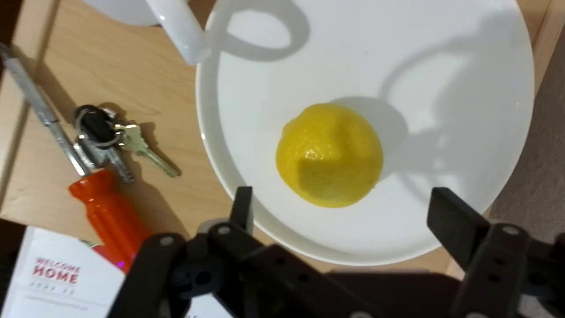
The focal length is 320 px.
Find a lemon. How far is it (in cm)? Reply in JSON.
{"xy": [328, 150], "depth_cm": 19.7}
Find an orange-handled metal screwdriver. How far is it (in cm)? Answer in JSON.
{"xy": [116, 223], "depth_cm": 21.9}
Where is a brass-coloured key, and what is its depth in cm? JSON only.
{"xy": [134, 145], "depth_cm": 23.1}
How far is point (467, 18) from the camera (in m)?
0.25
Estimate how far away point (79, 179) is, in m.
0.23
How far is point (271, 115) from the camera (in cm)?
24.4
